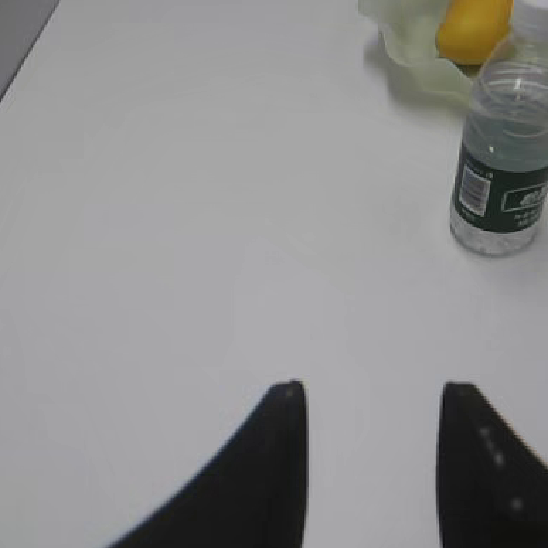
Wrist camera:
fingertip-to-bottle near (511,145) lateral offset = 8.3 centimeters right
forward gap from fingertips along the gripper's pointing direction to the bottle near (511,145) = 28.6 centimeters
